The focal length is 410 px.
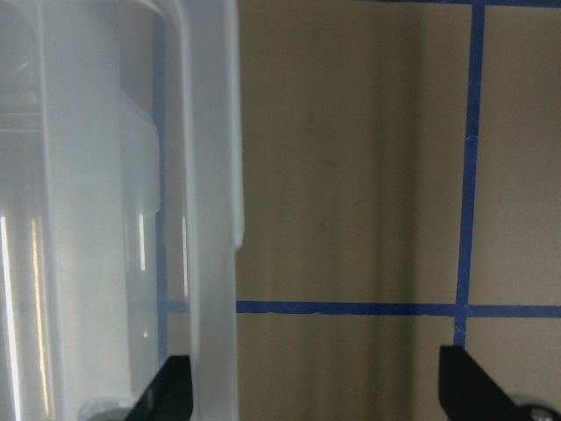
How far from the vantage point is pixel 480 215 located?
1.046ft

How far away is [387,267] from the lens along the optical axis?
0.322 meters

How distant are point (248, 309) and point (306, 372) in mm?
70

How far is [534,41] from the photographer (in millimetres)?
306

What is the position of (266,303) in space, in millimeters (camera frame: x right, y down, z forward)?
(-13, 74, 323)

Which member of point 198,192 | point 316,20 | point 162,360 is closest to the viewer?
point 198,192

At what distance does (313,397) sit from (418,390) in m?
0.086

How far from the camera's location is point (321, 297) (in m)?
0.323

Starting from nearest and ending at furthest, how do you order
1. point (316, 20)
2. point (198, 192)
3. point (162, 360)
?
point (198, 192)
point (316, 20)
point (162, 360)

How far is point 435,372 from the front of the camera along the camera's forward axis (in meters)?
0.331

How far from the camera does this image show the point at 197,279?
0.170 m

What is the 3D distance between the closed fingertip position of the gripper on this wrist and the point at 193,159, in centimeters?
9.8

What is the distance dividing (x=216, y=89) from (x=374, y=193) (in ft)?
0.559

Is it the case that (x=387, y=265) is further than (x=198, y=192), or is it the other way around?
(x=387, y=265)

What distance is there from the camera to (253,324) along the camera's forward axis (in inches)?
12.76

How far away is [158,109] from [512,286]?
0.308 m

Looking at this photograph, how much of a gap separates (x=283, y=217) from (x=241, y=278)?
0.059m

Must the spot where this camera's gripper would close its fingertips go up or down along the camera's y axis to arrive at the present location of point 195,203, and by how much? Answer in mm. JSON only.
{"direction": "up", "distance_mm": 61}

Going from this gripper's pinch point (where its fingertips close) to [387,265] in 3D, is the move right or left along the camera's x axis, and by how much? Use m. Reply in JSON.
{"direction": "right", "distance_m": 0.071}

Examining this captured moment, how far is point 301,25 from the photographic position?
30.2 cm

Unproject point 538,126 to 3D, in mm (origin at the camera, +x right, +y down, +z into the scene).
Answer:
(197, -65, 313)

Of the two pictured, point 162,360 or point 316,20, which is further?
point 162,360

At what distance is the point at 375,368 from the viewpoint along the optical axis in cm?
33.0

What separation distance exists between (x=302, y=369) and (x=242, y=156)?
17.7 cm

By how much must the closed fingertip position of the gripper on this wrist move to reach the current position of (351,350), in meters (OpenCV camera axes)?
(0.044, 0.055, 0.168)

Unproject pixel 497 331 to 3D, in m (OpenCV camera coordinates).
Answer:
(0.174, 0.098, 0.328)
